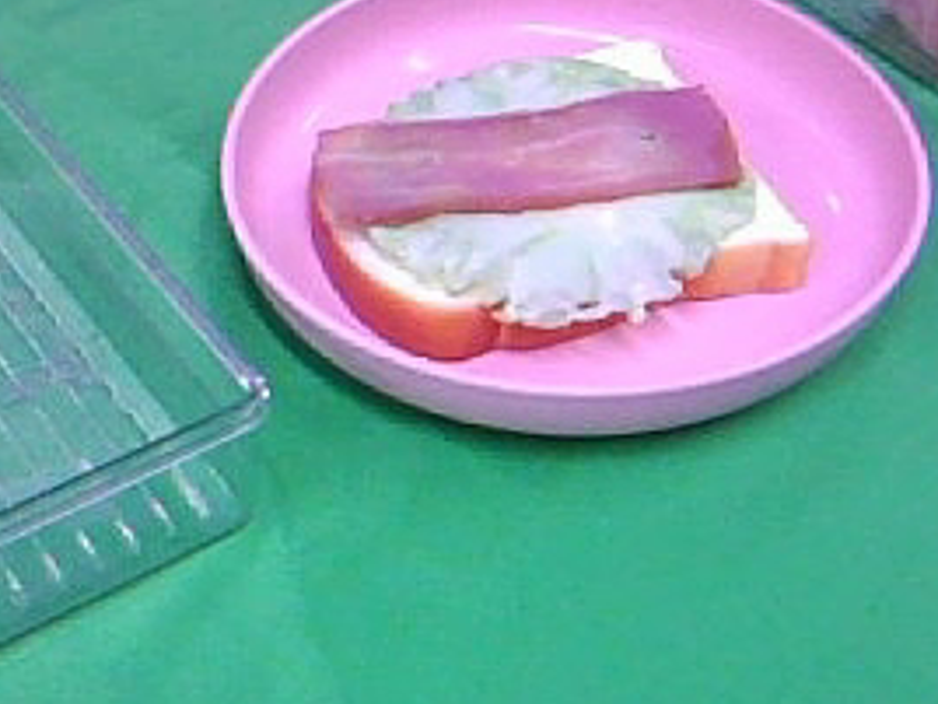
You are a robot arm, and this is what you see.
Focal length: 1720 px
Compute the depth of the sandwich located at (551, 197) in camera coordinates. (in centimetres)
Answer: 50.9 cm
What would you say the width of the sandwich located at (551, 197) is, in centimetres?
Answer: 12.9 cm
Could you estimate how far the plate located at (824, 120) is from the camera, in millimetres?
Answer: 549 mm
